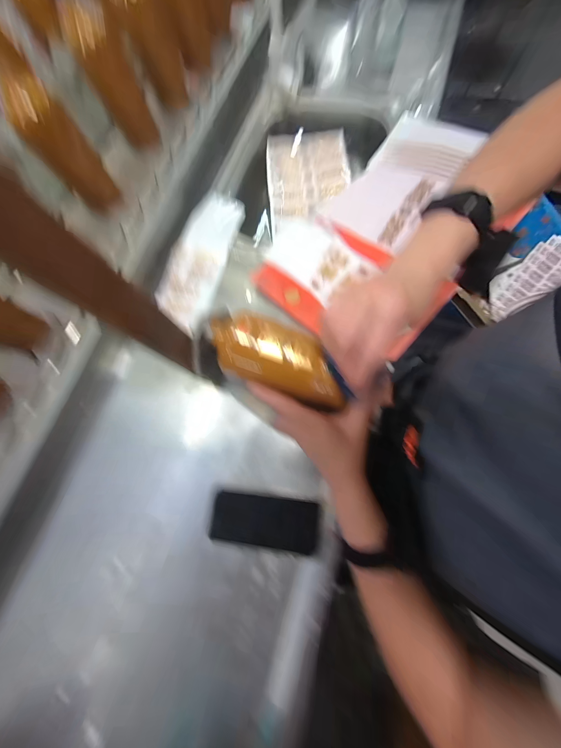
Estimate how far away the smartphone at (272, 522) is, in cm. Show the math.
Edges: (211, 513), (320, 530)
Physical size across the view ~ 14.8 cm
Size in pixels = sqrt((320 - 211)**2 + (530 - 513)**2) = 110 px
Focal length ~ 240 px
Distance = focal length * physical size / size in pixels = 240 * 14.8 / 110 = 32.3 cm
